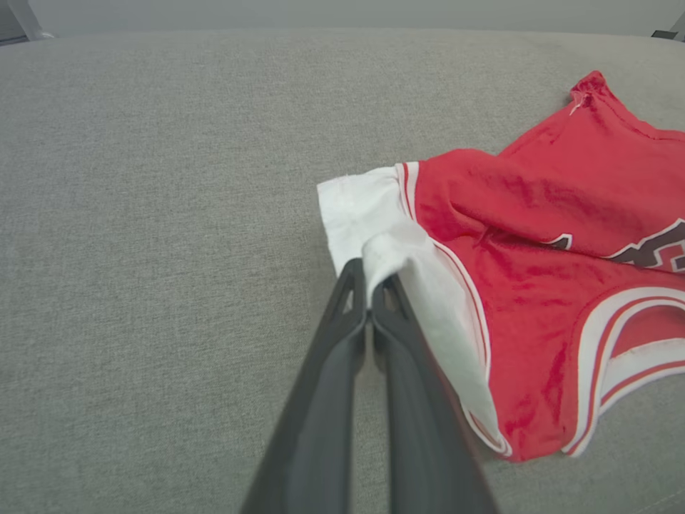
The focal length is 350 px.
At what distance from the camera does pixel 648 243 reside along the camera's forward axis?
0.218 meters

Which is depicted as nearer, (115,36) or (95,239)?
(95,239)

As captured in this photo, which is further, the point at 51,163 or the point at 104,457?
the point at 51,163

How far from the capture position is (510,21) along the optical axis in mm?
566

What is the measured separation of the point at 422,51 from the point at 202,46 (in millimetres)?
212

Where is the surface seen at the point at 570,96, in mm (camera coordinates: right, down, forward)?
(221, -156, 320)

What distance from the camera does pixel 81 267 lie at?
19.5cm

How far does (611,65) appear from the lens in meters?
0.378

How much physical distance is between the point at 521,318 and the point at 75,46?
1.401 ft

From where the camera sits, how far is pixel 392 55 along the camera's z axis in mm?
330

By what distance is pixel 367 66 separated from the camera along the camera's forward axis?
1.034 feet

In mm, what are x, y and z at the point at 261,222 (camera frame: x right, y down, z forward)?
(-50, -22, 218)

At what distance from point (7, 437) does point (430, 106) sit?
336 mm

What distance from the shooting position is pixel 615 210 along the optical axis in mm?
218

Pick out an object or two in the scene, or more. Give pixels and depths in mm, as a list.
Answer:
- striped collar (657, 320): 211 mm

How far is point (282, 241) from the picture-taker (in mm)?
213

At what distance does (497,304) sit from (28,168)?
1.021ft
